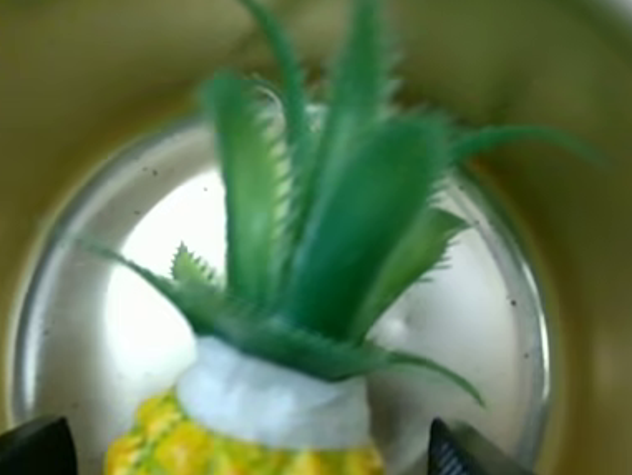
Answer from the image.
the point at (x=375, y=396) observed depth:
14 cm
the point at (x=513, y=313) depth:
14 cm
foreground pick, the point at (x=168, y=24) vs the point at (x=516, y=359):
The point at (x=168, y=24)
deeper of the point at (x=586, y=27) and the point at (x=145, y=389):
The point at (x=145, y=389)
range to the point at (x=111, y=235):
14 cm
